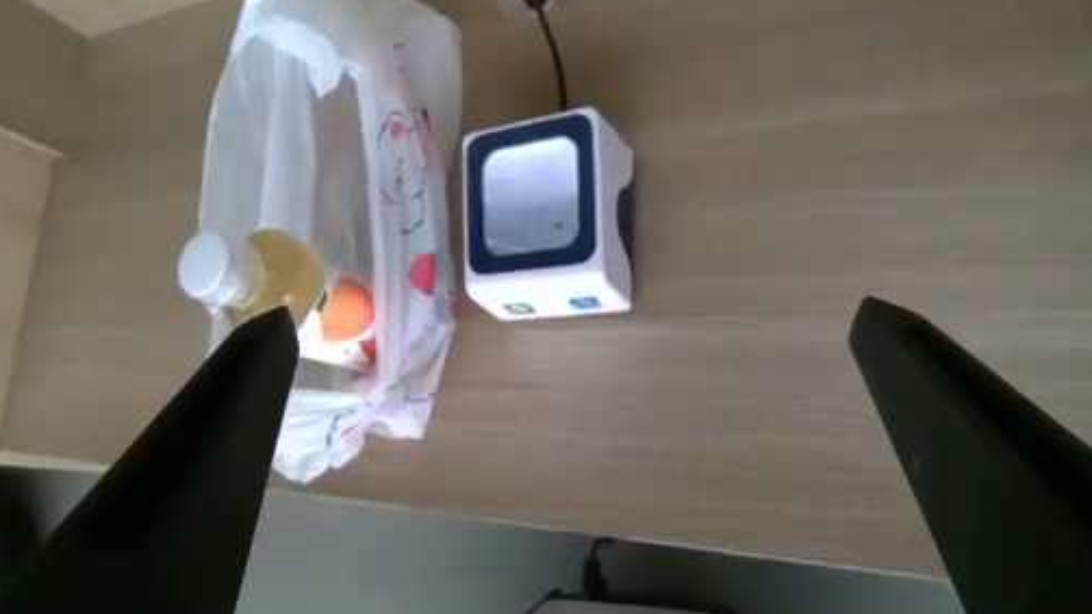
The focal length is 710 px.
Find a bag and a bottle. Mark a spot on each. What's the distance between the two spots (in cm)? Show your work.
Bag: pixel (333, 126), depth ≈ 53.6 cm
Bottle: pixel (257, 276), depth ≈ 39.3 cm
Gap in the image plane ≈ 13.1 cm
Depth gap = 53.6 - 39.3 = 14.3 cm
Total distance = sqrt(gap in the image plane^2 + depth gap^2) = sqrt(13.1^2 + 14.3^2) = 19.4 cm
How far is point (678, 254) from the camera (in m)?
0.439
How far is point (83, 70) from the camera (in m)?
0.794
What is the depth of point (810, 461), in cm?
38.3
